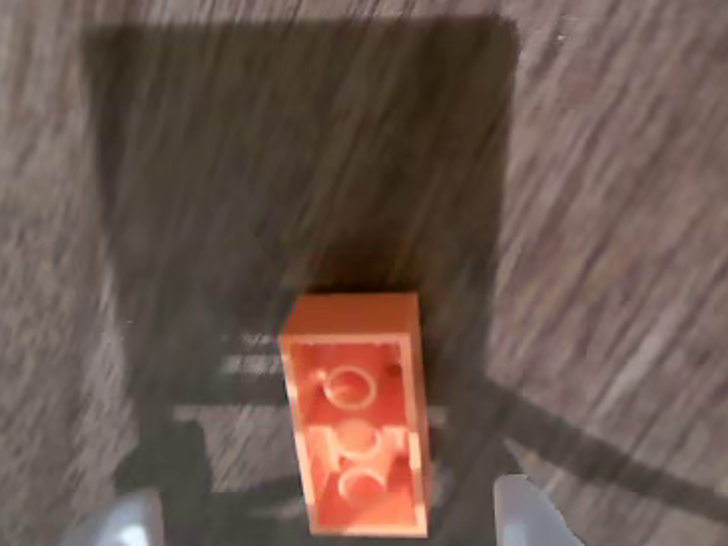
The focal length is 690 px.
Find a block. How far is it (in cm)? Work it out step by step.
Pixel: (350, 345)
Edge pixels: (347, 296), (365, 535)
Size in pixels = √((365 - 347)² + (535 - 296)²) = 240 px
Physical size ≈ 3.7 cm
Distance = focal length · physical size / size in pixels = 690 · 3.7 / 240 = 10.6 cm
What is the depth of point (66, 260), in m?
0.113
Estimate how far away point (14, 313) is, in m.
0.118
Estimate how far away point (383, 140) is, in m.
0.099
